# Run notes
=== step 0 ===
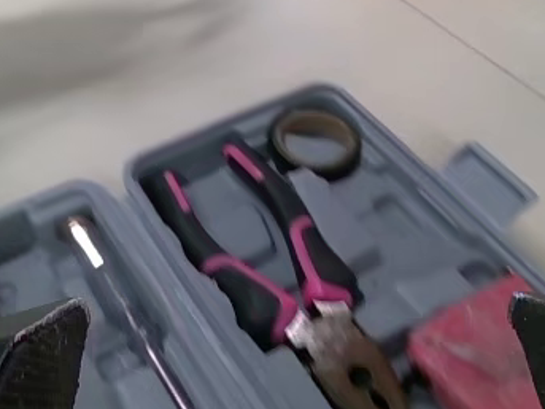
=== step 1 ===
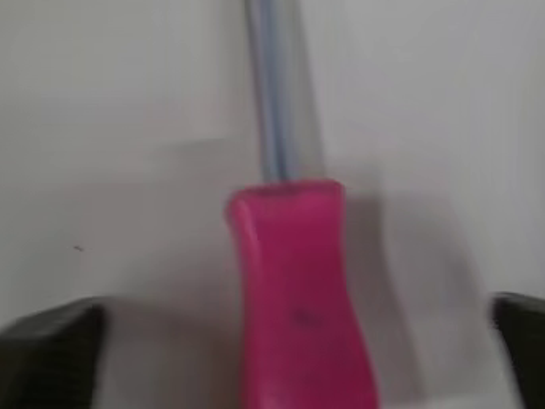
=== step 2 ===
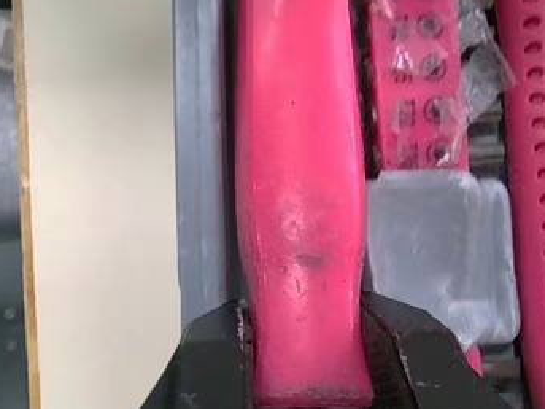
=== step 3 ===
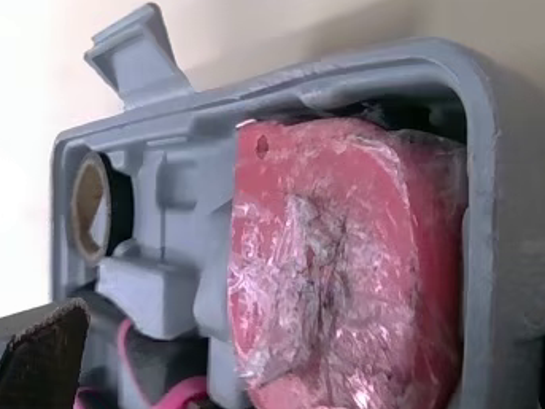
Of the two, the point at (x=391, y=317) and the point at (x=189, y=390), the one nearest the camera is the point at (x=391, y=317).
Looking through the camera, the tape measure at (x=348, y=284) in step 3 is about 9 centimeters away.
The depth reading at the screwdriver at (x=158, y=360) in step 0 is 22 centimeters.
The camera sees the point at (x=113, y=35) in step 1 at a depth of 11 centimeters.
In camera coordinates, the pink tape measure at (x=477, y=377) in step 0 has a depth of 21 centimeters.
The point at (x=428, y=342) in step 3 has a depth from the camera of 8 centimeters.
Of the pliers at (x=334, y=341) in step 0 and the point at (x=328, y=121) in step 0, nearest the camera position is the pliers at (x=334, y=341) in step 0.
